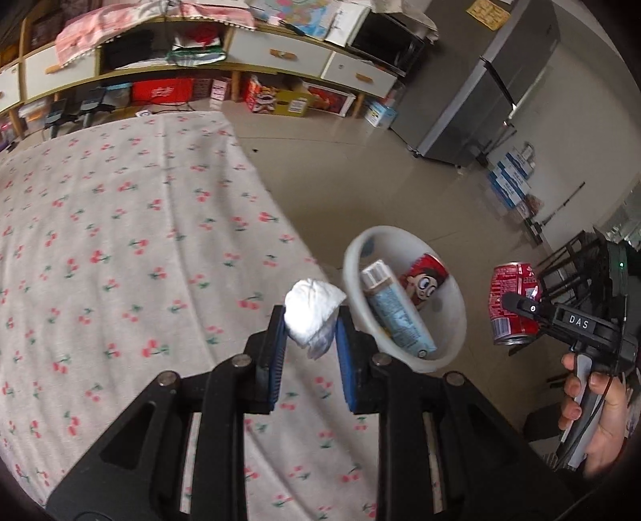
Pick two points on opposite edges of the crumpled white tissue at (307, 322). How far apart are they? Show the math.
Real span ≈ 3.4 cm
Edges: (301, 347), (320, 280)
Span in the image = sqrt((320 - 301)^2 + (347 - 280)^2) = 70 px
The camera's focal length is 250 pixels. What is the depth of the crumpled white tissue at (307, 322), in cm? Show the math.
Depth = focal length * real span / span in the image = 250 * 3.4 / 70 = 12.1 cm
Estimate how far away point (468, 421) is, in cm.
4.2
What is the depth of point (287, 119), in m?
1.029
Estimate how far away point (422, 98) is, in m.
1.186
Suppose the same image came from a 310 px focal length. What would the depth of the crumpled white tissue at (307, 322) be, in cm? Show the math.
Depth = focal length * real span / span in the image = 310 * 3.4 / 70 = 15.1 cm
